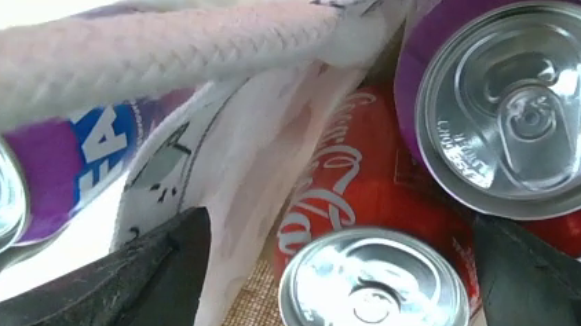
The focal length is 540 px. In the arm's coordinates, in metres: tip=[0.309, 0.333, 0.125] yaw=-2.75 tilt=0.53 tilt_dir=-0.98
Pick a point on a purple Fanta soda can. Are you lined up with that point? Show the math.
Purple Fanta soda can: at (530, 90)
Spot straight below the gripper: (343, 215)
Error right in the image ≈ 0.044 m
Error up in the image ≈ 0.039 m
Image right, in the arm's axes = (cos(yaw), sin(yaw)) = (cos(-2.75), sin(-2.75)) = (-0.924, -0.382)
Image up, in the arm's axes = (-sin(yaw), cos(yaw)) = (0.382, -0.924)
Move = error right · image right + error up · image up = 0.044 · (-0.924, -0.382) + 0.039 · (0.382, -0.924) = (-0.026, -0.053) m
Goal = tip + move = (0.309, 0.333) + (-0.026, -0.053) = (0.283, 0.280) m
Length of the move = √((-0.026)² + (-0.053)²) = 0.059 m
Lined up (within 0.02 m)? 0.059 ≥ 0.02, so no
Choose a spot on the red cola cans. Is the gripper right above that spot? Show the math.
Red cola cans: at (377, 300)
Spot straight below the gripper: (343, 215)
Error right in the image ≈ 0.011 m
Error up in the image ≈ -0.020 m
Image right, in the arm's axes = (cos(yaw), sin(yaw)) = (cos(-2.75), sin(-2.75)) = (-0.924, -0.382)
Image up, in the arm's axes = (-sin(yaw), cos(yaw)) = (0.382, -0.924)
Move = error right · image right + error up · image up = 0.011 · (-0.924, -0.382) + (-0.020) · (0.382, -0.924) = (-0.018, 0.014) m
Goal = tip + move = (0.309, 0.333) + (-0.018, 0.014) = (0.291, 0.347) m
Length of the move = √((-0.018)² + 0.014²) = 0.023 m
Lined up (within 0.02 m)? 0.023 ≥ 0.02, so no
